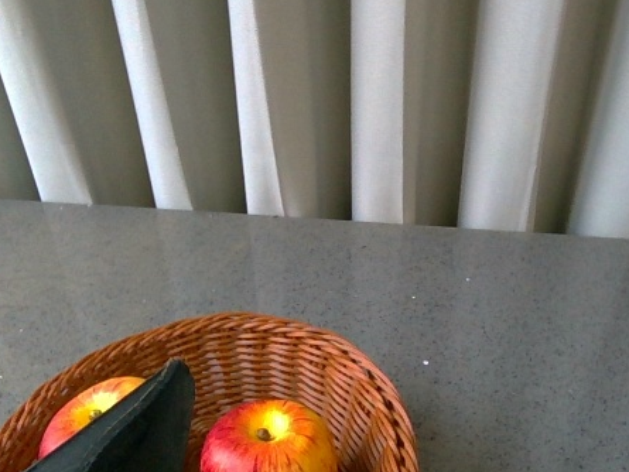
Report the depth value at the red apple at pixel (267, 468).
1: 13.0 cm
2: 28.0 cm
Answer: 2
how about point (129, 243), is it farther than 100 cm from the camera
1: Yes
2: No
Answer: 2
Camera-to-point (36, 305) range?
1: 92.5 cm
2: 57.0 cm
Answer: 2
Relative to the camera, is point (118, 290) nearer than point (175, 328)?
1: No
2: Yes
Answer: 1
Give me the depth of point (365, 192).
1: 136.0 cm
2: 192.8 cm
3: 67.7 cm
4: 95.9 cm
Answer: 3
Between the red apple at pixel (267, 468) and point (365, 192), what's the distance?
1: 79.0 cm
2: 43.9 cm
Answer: 2
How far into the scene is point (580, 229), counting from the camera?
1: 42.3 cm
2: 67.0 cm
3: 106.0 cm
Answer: 2
